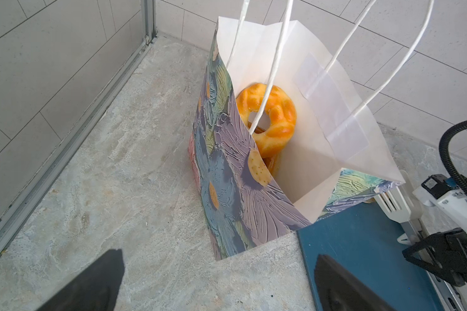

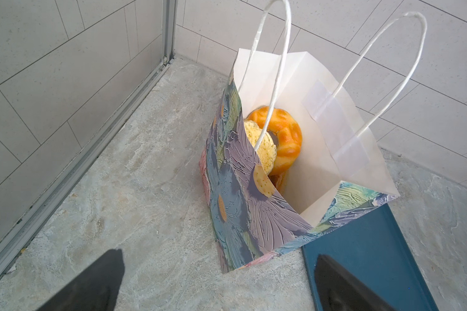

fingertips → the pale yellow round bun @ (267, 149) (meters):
0.252
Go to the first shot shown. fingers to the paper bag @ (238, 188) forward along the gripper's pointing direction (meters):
0.089
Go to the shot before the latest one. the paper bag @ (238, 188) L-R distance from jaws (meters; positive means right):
0.018
